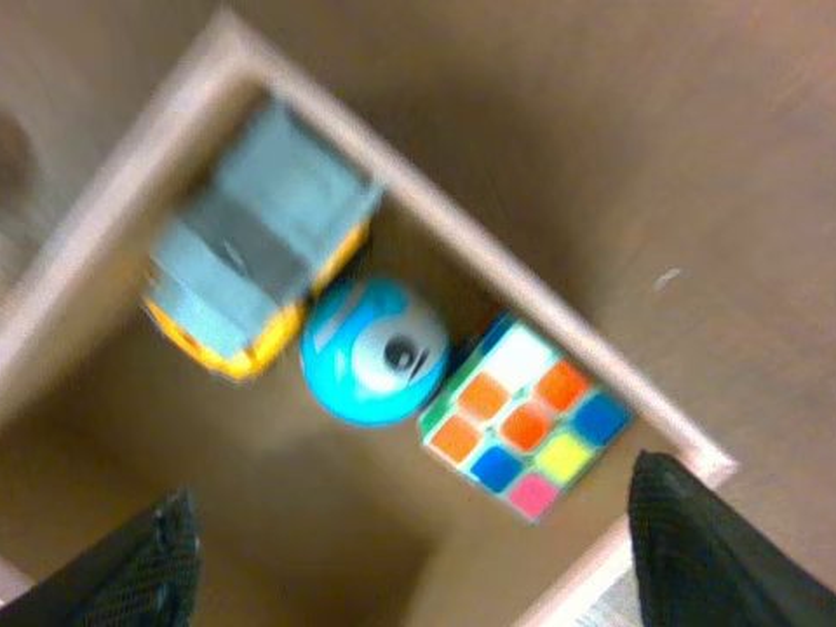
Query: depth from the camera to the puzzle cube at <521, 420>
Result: roughly 21.3 centimeters
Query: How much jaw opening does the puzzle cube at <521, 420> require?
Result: roughly 6.1 centimeters
